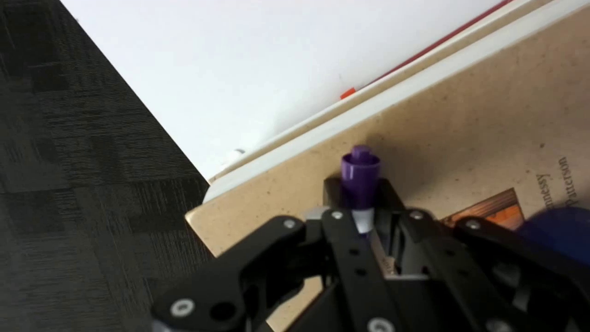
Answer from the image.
- At what distance from the camera does the point at 539,246 appear in m?
- 0.109 meters
- Depth-wise, which is further back, the point at 171,279 or the marker near 361,178?
- the point at 171,279
- Depth reading at the point at 359,65 in m?
- 0.242 meters
- Depth reading at the point at 348,267 in m?
- 0.091 meters
- Need the closer of the point at 73,259 and the point at 259,285 to the camera.
- the point at 259,285
- If you measured straight from the marker near 361,178 to the point at 73,259 with a ruler, what would you get in m?
- 1.195 meters
